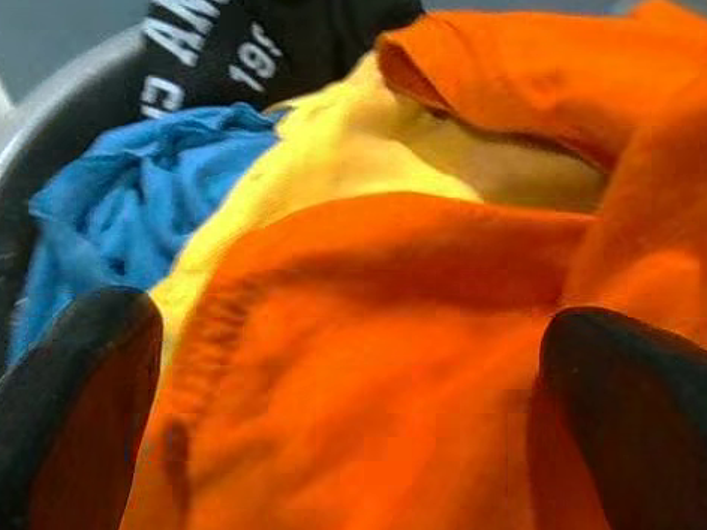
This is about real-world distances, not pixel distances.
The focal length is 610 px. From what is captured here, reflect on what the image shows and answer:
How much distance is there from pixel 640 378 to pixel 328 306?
0.064m

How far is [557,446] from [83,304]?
0.078 metres

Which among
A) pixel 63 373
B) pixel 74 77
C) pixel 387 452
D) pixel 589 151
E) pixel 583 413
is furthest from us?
pixel 74 77

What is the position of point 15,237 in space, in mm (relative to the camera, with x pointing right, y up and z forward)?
(-125, 10, 221)

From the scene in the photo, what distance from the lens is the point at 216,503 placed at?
0.364 ft

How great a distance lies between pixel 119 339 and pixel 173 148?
0.172 meters

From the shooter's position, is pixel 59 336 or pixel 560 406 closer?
pixel 59 336

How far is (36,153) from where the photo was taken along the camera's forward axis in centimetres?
22.9

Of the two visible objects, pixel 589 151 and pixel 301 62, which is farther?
pixel 301 62

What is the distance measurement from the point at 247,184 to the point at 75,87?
0.355 feet

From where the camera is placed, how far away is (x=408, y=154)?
0.199 meters

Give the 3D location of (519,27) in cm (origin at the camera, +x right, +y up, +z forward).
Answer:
(4.8, 7.0, 18.6)

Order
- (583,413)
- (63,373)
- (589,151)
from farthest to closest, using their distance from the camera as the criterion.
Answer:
(589,151), (583,413), (63,373)

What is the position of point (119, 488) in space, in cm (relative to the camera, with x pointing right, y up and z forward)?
(-3.2, -3.0, 8.0)

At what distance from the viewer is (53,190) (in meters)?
0.222

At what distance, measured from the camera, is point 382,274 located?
126mm

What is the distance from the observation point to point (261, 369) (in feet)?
0.398

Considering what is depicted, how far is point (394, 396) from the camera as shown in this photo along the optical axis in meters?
0.118

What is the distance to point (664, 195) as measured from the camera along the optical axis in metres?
0.110

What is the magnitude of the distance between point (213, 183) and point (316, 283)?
4.12 inches

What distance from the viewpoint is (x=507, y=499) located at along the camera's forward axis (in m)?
0.100

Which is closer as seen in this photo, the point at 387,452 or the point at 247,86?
the point at 387,452
